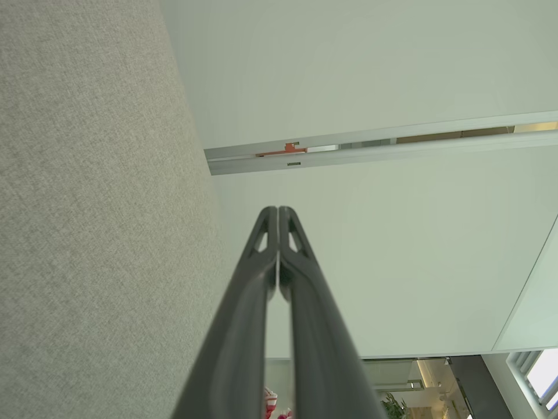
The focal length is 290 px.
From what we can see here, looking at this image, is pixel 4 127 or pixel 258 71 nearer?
pixel 4 127

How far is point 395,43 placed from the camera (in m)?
0.587

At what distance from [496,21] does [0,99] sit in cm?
78.8

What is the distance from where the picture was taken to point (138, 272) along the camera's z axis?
226mm

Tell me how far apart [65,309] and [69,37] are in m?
0.172

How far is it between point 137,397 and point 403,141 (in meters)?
0.715

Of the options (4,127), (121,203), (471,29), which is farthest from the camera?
(471,29)

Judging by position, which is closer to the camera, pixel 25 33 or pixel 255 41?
pixel 25 33

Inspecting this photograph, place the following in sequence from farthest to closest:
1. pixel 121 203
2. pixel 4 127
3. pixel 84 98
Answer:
pixel 121 203, pixel 84 98, pixel 4 127

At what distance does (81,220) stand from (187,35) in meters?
0.572

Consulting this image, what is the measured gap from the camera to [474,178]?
0.740 meters

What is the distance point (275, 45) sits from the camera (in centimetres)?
59.8

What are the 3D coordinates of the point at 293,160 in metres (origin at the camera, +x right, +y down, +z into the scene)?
(0.037, -0.128, 0.742)

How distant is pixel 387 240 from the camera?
86.1cm

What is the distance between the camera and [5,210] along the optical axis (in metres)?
0.131

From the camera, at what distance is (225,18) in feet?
1.876

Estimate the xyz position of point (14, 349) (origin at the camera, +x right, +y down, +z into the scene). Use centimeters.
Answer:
(-13.3, 7.1, 13.3)

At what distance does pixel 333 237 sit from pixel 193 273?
0.598 meters

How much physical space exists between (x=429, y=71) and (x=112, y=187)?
2.207 ft

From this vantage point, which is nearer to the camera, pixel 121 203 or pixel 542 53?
pixel 121 203

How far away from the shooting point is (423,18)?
22.01 inches

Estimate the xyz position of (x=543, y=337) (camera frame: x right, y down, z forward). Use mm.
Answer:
(997, 482, 1066)

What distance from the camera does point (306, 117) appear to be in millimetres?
681
